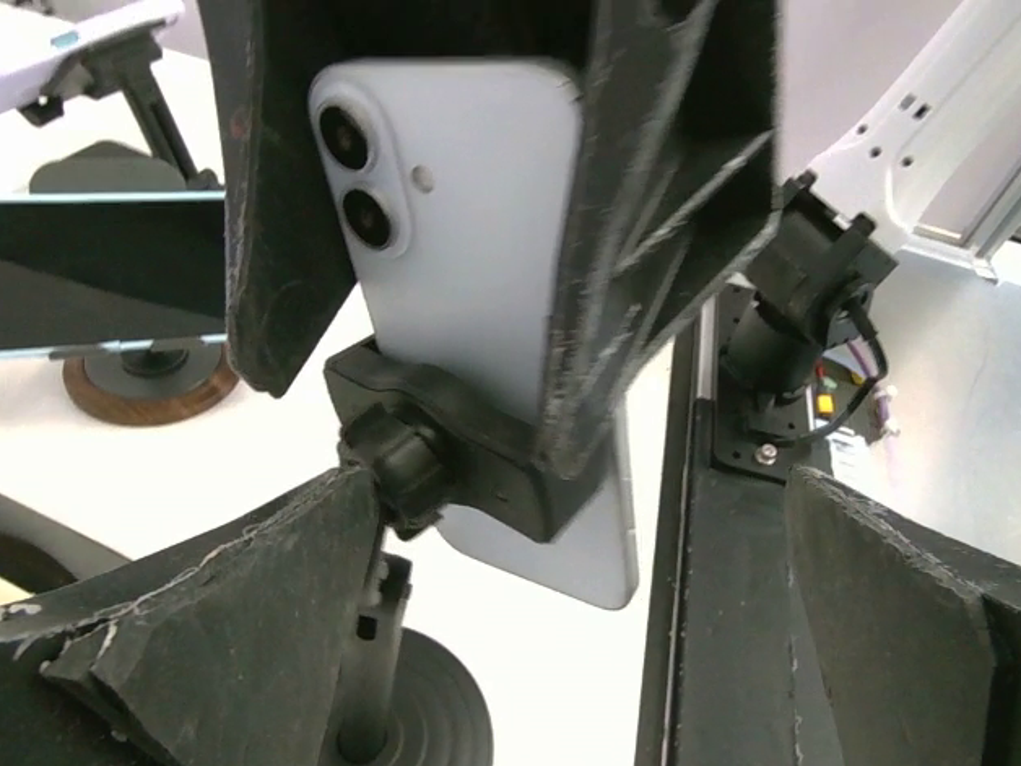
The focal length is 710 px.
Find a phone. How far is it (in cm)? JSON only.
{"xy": [80, 275], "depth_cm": 33.6}
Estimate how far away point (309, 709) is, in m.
0.115
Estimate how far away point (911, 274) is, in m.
0.680
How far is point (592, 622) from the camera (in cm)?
36.9
